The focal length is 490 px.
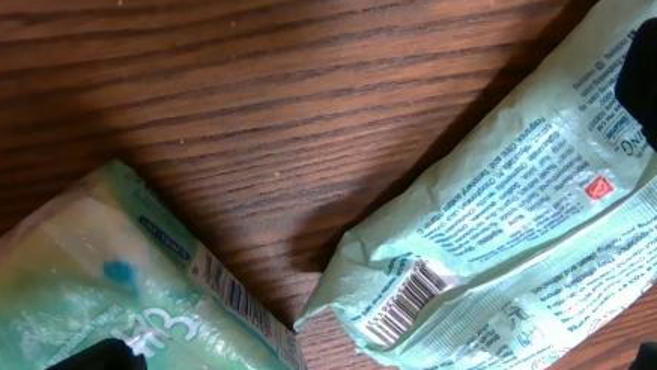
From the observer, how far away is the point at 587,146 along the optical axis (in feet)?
0.36

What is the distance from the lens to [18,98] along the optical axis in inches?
4.52

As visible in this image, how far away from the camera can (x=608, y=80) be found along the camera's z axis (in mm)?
104

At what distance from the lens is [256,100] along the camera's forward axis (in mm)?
121

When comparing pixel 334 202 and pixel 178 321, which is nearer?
pixel 178 321

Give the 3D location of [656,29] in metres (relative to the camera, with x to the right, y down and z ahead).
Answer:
(0.059, -0.028, 0.084)

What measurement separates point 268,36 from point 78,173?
0.185ft

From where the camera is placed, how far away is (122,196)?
0.11m

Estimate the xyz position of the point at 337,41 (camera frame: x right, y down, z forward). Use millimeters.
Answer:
(2, -34, 118)

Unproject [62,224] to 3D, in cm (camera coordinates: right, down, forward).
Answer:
(-5.4, 0.8, 10.4)

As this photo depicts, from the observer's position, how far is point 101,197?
10.6 cm

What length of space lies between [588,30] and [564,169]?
0.105ft

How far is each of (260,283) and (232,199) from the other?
2.8 centimetres

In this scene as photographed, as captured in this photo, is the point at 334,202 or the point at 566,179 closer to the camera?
the point at 566,179

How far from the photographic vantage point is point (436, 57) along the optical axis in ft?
0.40

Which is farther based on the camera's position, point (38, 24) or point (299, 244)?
point (299, 244)

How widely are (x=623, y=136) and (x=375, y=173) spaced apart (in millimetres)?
61

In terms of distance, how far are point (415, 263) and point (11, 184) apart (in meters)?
0.10

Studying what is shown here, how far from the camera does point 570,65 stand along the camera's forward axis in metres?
0.11

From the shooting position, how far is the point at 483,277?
12.8cm
